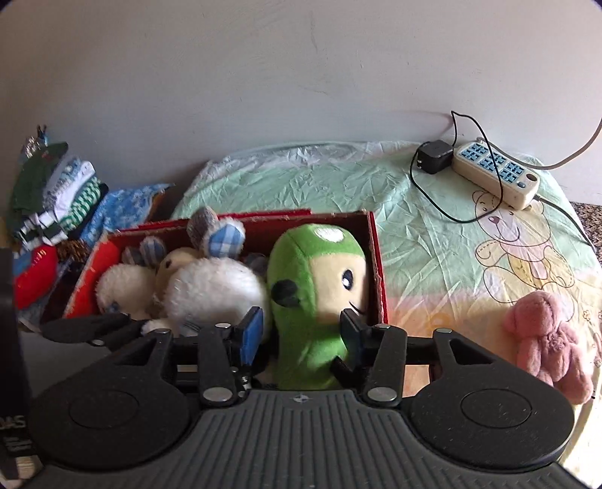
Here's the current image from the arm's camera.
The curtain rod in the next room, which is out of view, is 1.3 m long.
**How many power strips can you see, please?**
One power strip.

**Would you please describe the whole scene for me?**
A black gripper is in the foreground, in front of a red box holding several plush toys, including a green one with a face. Behind it is a surface covered with a pastel sheet printed with a cartoon bear, where a power strip, a black adapter and a pink plush toy are lying. Folded clothes or fabrics are piled on the left, and a plain pale wall is at the back.

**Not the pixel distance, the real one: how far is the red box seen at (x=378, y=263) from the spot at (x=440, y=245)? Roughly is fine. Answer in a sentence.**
My estimate is 20 centimeters.

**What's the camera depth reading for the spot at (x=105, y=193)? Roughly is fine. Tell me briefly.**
Close to 61 centimeters.

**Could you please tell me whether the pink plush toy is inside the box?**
No, the pink plush toy is lying outside the box, on the patterned sheet.

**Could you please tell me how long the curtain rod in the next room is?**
The curtain rod in the next room is 1.3 m long.

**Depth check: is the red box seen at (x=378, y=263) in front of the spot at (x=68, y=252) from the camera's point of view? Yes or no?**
Yes.

